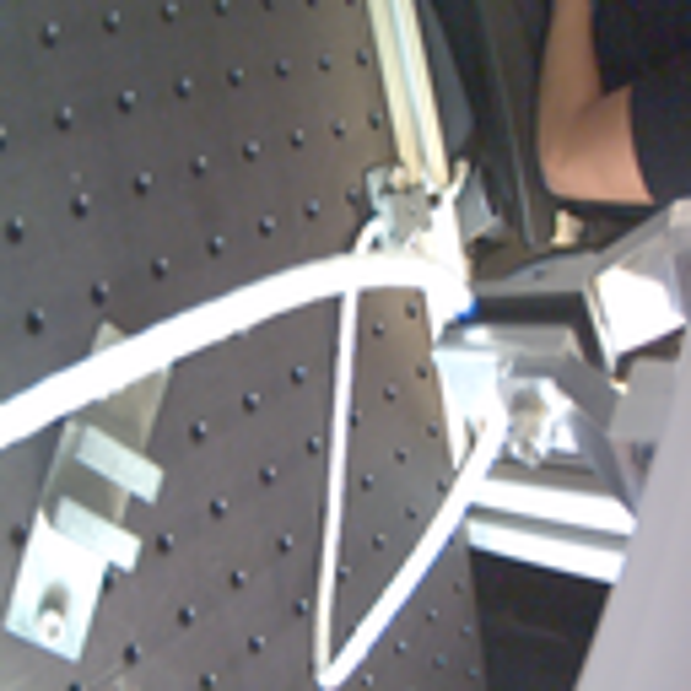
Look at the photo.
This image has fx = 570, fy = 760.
(1) Tell me the distance from the viewpoint to the spot at (272,623). Answer in m.
Solution: 0.239
(2) Depth ordering question: the spot at (434,126) in front of the spot at (315,105) relative to the camera?
Solution: No.
(3) Quick one: the spot at (547,591) or the spot at (342,229), which is farther out from the camera?
Solution: spot at (547,591)
(4) Say the depth of the spot at (353,132). Answer in m.
Solution: 0.272
(5) What's the distance from my viewpoint to the spot at (369,299)? Answer in m.
Solution: 0.276
(6) Estimate how far the spot at (353,132) lies from the spot at (342,229) in the physical scene. Answer in m.
Solution: 0.038
(7) Roughly how far is the spot at (369,299) from the spot at (434,126) in the actual scene? Answer in m.
Solution: 0.090
